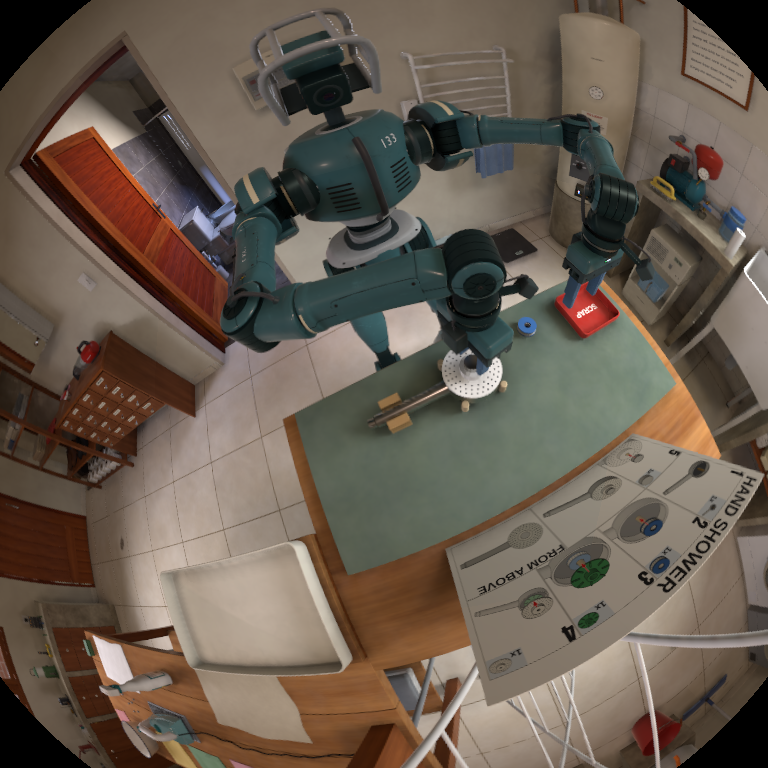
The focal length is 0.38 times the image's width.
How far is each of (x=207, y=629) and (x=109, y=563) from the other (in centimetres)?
279.4

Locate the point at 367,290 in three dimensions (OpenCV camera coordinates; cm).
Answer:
(-1.7, -9.8, 29.4)

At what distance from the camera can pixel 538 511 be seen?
399 millimetres

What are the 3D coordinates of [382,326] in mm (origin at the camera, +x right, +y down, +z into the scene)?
(-5, -190, 950)

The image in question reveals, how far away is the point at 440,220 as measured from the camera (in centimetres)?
165.9

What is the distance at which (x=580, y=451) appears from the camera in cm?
42.7

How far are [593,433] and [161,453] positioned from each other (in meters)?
2.629

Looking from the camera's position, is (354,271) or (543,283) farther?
(543,283)

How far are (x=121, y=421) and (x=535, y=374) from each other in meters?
2.436

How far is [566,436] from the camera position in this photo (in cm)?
44.5

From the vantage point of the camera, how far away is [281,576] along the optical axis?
0.456 meters

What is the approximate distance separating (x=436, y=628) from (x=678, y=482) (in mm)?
453

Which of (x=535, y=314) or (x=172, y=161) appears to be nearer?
(x=535, y=314)

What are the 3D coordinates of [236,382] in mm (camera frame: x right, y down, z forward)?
(-1038, -11, 1871)

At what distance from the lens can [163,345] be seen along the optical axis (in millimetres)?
1565

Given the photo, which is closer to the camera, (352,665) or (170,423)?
(352,665)

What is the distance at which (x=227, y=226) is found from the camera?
2199 mm

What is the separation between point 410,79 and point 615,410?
1.569 metres

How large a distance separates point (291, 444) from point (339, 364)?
113.3 cm

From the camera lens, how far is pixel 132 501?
68.02 inches

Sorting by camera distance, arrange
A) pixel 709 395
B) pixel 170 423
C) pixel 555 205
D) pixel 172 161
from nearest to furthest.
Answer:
pixel 709 395 → pixel 555 205 → pixel 170 423 → pixel 172 161

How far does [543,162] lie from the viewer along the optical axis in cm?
140.6

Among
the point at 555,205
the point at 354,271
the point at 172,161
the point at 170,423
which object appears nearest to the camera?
the point at 354,271
